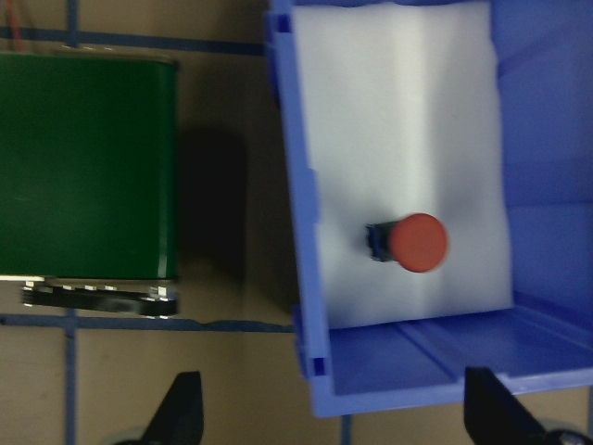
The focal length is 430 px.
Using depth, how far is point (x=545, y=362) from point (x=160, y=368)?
Best guess: 30.1 cm.
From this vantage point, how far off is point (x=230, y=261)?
That's 37.7 cm.
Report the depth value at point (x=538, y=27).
About 31.5 cm from the camera.
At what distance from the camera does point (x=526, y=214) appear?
The camera is 34.8 cm from point (x=526, y=214).
